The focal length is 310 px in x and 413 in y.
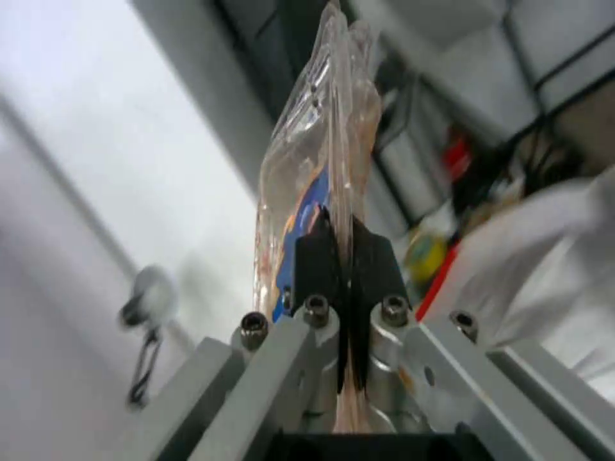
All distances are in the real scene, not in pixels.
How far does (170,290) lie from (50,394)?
60.2cm

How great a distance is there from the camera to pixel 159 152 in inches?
31.80

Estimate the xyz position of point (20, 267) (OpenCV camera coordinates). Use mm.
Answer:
(-1015, 100, 1089)

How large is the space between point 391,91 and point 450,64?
2.399 ft

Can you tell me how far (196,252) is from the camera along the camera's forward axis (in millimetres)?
916

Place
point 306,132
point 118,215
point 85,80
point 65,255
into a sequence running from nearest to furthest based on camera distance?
point 306,132, point 85,80, point 118,215, point 65,255

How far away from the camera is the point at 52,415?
1026mm

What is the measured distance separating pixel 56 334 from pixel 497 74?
313.4 centimetres

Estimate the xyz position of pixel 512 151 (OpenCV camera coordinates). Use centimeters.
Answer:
(163.7, -47.2, 248.6)

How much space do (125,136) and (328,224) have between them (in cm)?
87.4

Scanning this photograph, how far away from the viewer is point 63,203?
1015mm

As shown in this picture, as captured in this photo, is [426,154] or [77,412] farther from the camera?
[426,154]

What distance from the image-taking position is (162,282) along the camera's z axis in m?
0.84

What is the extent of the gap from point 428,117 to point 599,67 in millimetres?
1234

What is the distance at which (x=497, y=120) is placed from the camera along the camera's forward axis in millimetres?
2703

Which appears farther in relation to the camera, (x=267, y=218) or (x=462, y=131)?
(x=462, y=131)

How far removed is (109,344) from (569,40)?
3333mm

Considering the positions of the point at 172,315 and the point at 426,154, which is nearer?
the point at 172,315

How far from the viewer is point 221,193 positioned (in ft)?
2.62

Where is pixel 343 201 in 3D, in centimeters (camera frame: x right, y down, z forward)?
(1.4, -0.9, 12.7)

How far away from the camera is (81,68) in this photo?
0.78m

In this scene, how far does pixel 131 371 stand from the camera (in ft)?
4.09

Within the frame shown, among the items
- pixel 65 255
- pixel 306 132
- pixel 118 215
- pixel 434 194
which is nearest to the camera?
pixel 306 132
